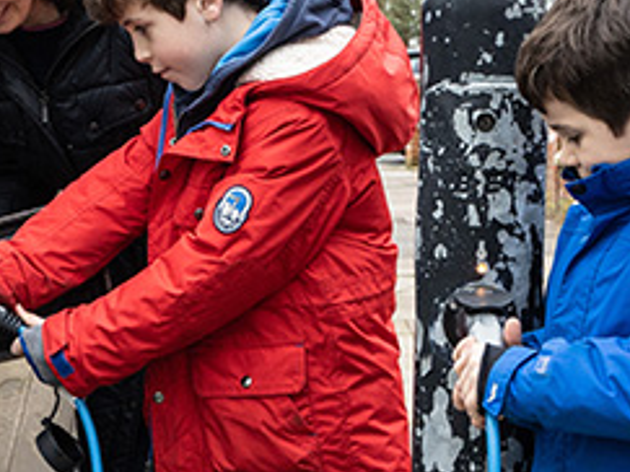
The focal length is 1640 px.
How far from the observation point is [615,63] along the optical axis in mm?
2324

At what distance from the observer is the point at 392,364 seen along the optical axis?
2894mm

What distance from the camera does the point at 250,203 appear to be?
265cm

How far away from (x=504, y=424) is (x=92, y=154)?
3.55 feet

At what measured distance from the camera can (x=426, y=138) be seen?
102 inches

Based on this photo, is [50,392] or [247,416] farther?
[50,392]

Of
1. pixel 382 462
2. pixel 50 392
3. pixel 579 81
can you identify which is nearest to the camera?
pixel 579 81

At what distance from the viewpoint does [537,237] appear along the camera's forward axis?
2.66m

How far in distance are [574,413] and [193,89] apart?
99cm

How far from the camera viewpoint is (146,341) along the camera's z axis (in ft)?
8.76

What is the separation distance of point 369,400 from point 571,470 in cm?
52

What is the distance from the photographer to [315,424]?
275 centimetres

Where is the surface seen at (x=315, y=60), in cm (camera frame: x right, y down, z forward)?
(0, -29, 275)

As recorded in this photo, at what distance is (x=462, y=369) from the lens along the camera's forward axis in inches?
93.9

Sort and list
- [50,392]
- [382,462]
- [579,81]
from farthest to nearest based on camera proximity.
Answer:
1. [50,392]
2. [382,462]
3. [579,81]

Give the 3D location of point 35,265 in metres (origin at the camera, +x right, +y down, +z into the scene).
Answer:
(-0.50, 0.05, 2.93)

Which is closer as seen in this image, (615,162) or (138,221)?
(615,162)

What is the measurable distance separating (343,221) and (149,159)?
1.26 ft

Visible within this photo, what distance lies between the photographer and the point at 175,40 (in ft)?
9.29

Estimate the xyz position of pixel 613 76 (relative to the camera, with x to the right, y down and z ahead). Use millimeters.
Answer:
(419, -224, 2331)

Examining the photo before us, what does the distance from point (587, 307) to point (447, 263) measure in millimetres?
287

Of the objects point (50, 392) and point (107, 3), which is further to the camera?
point (50, 392)

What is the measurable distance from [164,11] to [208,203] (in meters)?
0.36
